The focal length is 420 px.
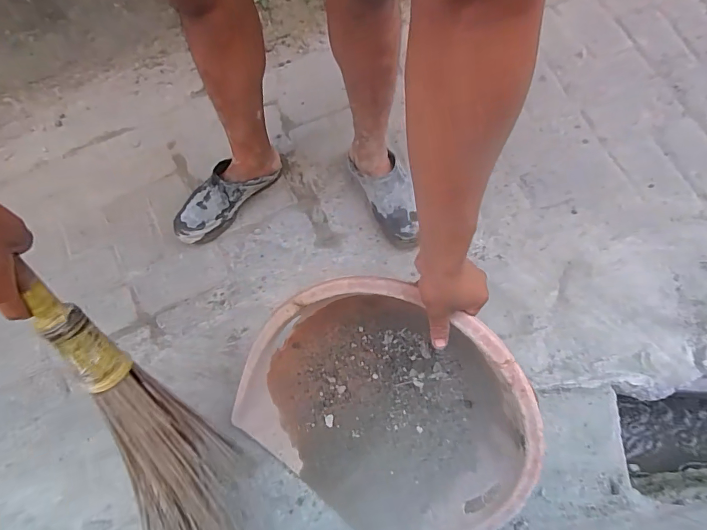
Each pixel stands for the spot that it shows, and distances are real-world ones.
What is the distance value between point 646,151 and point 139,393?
3.566 feet

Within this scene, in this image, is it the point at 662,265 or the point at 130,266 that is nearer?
the point at 662,265

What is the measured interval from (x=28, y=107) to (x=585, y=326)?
1.366 meters

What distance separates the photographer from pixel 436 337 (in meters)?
0.531

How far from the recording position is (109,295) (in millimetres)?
890

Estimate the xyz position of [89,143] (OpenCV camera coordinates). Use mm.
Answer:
(-668, -305, 1039)

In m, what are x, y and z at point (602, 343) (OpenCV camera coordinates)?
(0.451, 0.145, 0.782)

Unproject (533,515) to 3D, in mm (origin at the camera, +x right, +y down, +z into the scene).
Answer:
(291, 408, 674)

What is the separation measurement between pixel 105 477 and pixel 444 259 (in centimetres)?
74.2

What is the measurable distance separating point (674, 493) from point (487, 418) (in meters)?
0.369

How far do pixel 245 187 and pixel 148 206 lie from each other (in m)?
0.256

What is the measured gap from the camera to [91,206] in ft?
3.207

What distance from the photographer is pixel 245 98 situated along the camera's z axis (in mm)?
739

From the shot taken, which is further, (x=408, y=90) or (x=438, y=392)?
(x=438, y=392)

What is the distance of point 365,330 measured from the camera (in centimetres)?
70.5

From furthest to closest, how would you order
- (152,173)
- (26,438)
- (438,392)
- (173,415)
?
1. (152,173)
2. (26,438)
3. (438,392)
4. (173,415)

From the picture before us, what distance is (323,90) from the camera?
1.087 metres

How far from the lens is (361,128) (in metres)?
0.835

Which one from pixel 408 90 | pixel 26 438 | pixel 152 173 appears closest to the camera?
pixel 408 90

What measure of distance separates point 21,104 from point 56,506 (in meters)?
0.936

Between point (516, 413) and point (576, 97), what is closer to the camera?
point (516, 413)

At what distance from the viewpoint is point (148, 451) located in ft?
1.619

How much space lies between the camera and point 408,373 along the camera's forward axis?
0.697 meters
